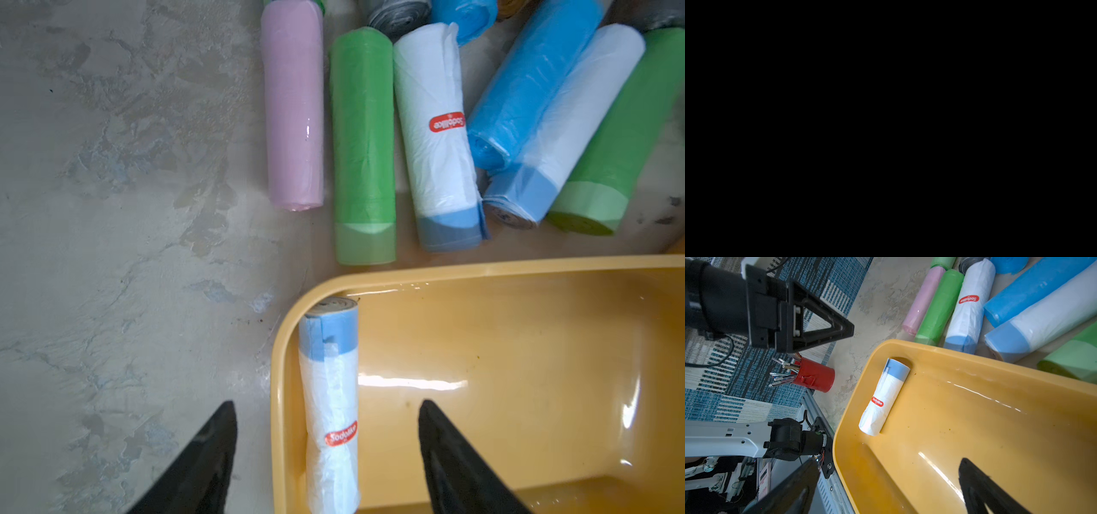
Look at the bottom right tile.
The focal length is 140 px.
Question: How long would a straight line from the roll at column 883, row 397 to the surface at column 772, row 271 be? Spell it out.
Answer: Fifty-seven centimetres.

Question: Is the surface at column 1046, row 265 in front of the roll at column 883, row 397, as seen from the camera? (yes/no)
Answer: Yes.

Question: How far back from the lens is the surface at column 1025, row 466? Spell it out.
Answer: Sixteen centimetres.

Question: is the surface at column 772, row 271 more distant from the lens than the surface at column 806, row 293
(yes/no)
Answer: Yes.

